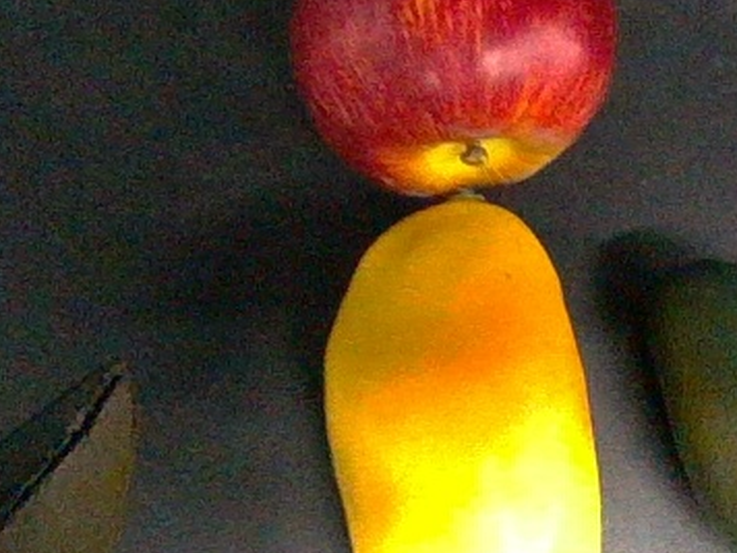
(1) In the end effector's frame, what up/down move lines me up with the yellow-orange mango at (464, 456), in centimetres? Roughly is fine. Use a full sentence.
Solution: The up/down move of the end effector in its own frame that lines it up with the yellow-orange mango at (464, 456) is 6 centimetres down.
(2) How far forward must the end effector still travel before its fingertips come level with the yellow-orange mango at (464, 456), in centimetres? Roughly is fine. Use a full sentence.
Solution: The yellow-orange mango at (464, 456) lies ahead of the gripper tips, along the gripper axis, by 4 centimetres.
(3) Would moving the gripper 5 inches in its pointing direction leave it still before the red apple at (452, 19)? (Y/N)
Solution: N
